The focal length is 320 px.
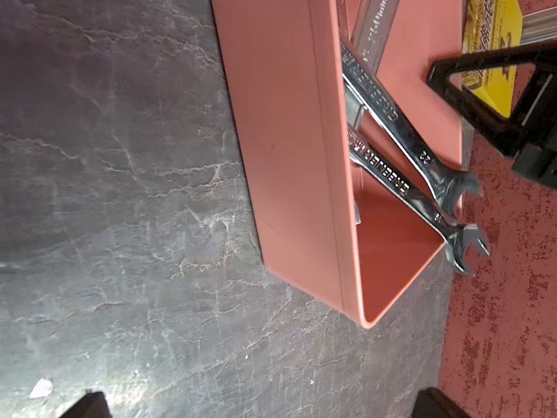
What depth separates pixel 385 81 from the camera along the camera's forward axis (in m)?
0.277

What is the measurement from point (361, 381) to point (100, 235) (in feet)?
1.081

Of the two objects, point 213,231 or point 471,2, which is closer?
point 213,231

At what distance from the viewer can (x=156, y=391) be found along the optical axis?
17.9 centimetres

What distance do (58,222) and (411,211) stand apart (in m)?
0.258

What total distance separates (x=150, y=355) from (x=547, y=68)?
0.925 feet

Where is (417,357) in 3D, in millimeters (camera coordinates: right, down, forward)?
(211, 212, 488)

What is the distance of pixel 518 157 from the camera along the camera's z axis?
208 mm

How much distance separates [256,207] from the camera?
0.217 meters

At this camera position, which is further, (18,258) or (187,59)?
(187,59)

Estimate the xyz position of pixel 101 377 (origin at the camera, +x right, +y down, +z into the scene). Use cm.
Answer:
(-9.1, 8.1, 15.6)

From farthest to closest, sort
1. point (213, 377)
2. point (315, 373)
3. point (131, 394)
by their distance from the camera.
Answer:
point (315, 373)
point (213, 377)
point (131, 394)

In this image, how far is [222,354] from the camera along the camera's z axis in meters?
0.212

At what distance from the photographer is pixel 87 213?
14.6cm

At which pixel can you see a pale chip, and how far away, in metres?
(41, 387), 0.137 metres

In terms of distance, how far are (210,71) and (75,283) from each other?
130 millimetres

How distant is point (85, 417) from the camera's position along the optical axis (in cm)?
7.9

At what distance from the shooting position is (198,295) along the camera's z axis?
19.5cm
